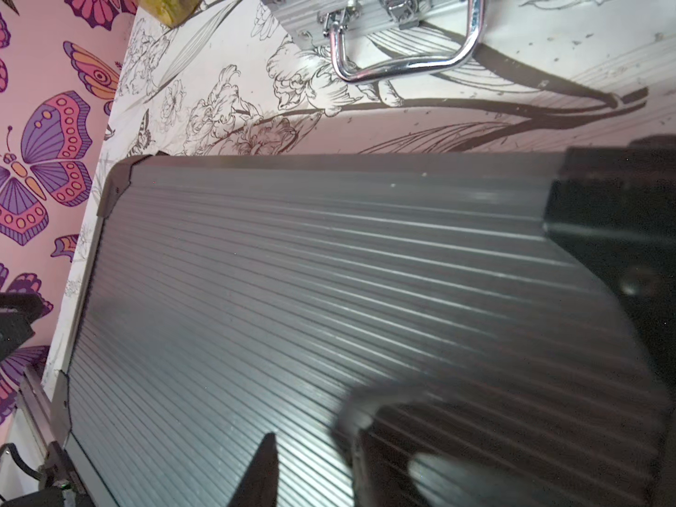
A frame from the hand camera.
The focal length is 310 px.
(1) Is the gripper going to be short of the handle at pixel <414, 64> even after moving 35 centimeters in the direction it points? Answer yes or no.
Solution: No
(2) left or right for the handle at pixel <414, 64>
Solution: Right
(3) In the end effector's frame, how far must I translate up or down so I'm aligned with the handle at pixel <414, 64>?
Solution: 11.1 centimeters up
